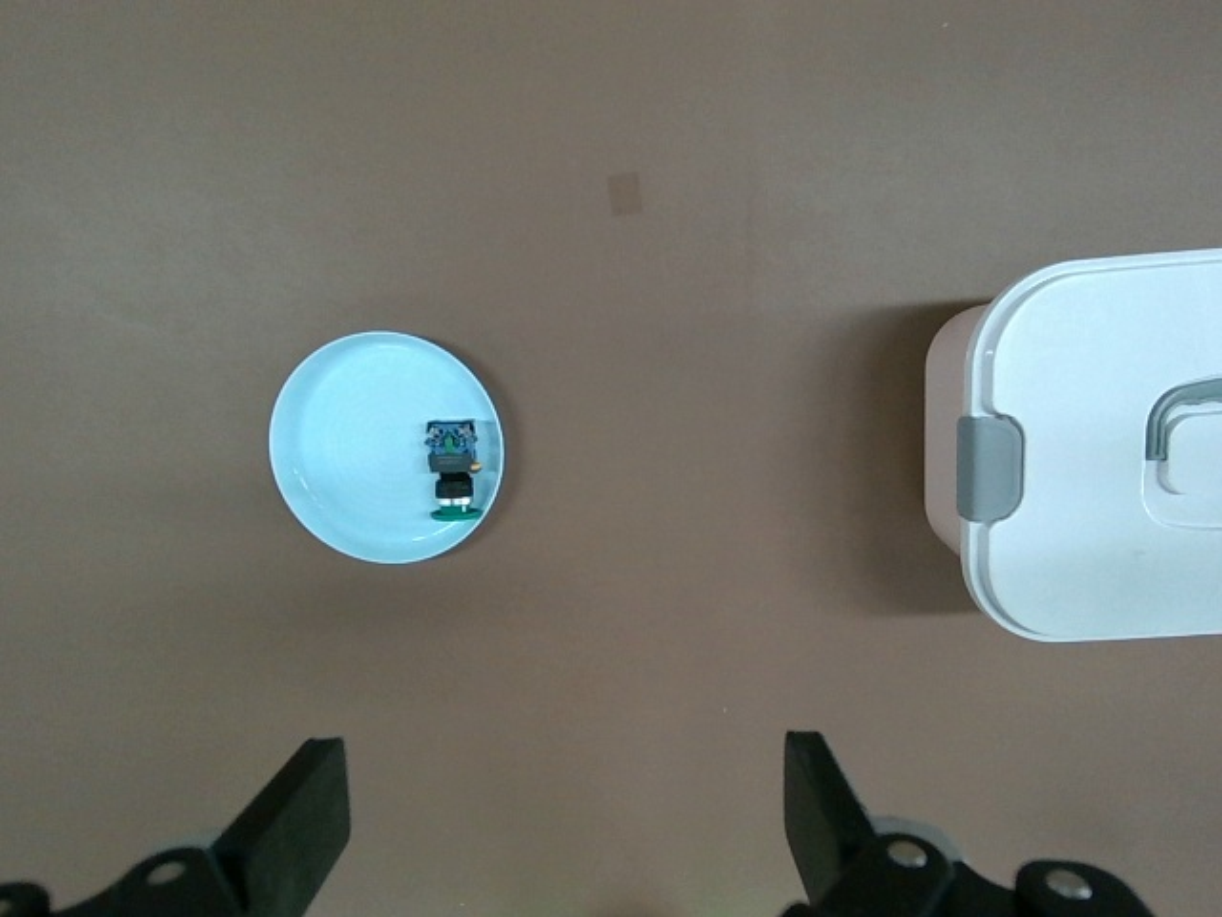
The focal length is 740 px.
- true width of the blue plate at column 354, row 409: 18.5 cm
